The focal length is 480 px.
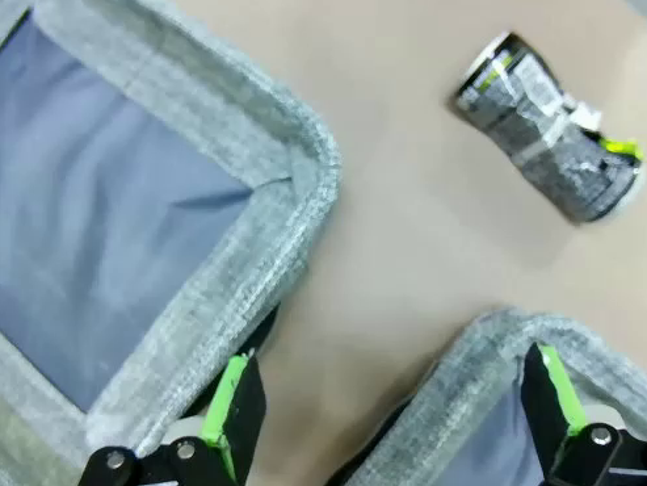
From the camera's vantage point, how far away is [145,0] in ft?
0.636

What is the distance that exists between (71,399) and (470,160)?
0.255 m

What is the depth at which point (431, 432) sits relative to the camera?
18.7cm

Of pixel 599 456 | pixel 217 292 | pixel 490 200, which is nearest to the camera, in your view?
pixel 599 456

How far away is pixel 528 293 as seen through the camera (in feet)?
0.807

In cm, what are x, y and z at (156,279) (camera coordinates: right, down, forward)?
(-8.5, 1.8, 23.4)

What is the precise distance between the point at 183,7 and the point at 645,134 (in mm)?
310

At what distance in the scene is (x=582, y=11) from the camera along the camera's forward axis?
274mm

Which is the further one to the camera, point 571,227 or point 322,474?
point 571,227

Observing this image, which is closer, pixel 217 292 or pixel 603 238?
pixel 217 292

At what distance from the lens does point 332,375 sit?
23.7 cm

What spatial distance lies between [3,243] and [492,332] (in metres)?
0.266

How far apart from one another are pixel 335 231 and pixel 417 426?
0.105 meters

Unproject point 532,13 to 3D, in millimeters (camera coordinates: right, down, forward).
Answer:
(136, -153, 271)

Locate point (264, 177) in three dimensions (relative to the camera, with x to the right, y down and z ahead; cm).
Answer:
(-3.1, -3.3, 24.4)

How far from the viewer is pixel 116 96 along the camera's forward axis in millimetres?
247

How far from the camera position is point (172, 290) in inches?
9.13

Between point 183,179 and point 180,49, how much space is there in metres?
0.069

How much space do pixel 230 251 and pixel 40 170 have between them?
126 mm

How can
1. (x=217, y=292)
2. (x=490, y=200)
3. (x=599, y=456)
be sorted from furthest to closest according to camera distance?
(x=490, y=200) → (x=217, y=292) → (x=599, y=456)

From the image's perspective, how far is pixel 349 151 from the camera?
0.252 meters

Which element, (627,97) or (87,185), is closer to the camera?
(87,185)

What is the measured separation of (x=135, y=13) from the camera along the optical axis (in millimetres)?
220
